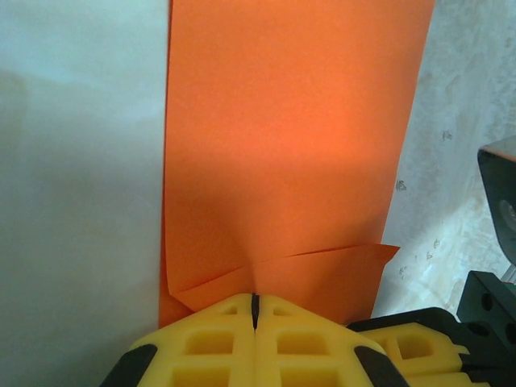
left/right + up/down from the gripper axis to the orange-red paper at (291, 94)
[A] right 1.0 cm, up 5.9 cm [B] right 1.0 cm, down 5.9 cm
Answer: [A] right 1.0 cm, up 5.9 cm
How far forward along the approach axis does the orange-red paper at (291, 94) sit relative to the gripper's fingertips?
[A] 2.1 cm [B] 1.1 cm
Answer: [A] 2.1 cm
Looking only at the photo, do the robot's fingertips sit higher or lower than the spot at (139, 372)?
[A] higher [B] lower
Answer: [A] higher
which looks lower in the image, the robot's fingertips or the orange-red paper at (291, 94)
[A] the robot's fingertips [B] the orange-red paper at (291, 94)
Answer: [A] the robot's fingertips
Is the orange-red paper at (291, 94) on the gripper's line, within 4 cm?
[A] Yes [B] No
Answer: [B] No
